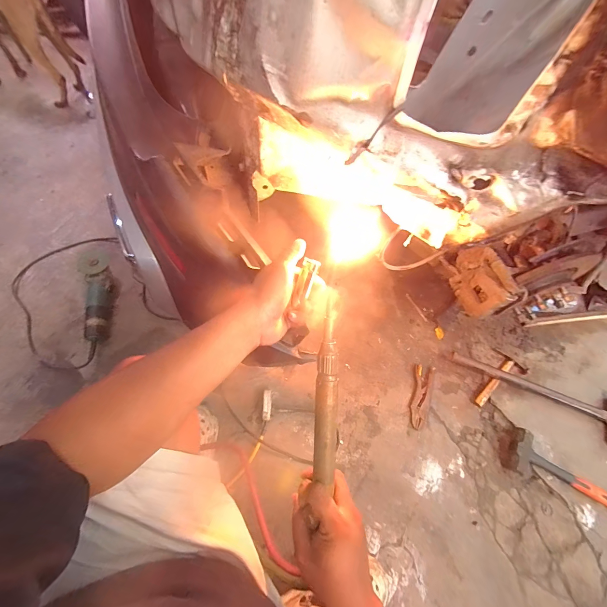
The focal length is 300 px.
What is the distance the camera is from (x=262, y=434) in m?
0.821

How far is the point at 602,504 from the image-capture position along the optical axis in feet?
2.821

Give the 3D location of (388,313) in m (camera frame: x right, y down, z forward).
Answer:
(0.303, 0.037, 1.060)

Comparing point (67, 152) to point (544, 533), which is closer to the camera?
point (544, 533)

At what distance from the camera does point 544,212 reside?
0.308 metres

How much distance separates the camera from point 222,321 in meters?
0.348

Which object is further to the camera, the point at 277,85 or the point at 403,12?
the point at 277,85

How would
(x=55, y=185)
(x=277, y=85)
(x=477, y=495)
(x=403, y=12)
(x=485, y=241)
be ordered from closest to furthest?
(x=403, y=12) → (x=277, y=85) → (x=485, y=241) → (x=477, y=495) → (x=55, y=185)

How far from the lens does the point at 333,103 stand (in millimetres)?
318

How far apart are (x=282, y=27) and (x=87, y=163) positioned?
50.55 inches

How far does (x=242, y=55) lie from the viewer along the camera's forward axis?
320 millimetres

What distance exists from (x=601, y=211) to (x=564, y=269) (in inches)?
17.31

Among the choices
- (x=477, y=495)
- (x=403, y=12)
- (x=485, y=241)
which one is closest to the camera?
(x=403, y=12)

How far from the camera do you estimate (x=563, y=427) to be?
0.953 meters

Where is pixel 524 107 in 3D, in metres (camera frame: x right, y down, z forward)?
(0.194, -0.173, 0.262)

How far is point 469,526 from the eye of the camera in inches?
31.90

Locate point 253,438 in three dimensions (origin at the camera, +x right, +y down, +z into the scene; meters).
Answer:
(-0.138, 0.368, 0.813)

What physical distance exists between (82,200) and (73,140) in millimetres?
362

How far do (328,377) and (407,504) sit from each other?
688 mm

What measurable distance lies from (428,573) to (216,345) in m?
0.863

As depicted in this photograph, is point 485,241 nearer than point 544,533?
Yes

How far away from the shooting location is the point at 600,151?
255 millimetres

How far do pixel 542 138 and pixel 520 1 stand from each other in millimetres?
161
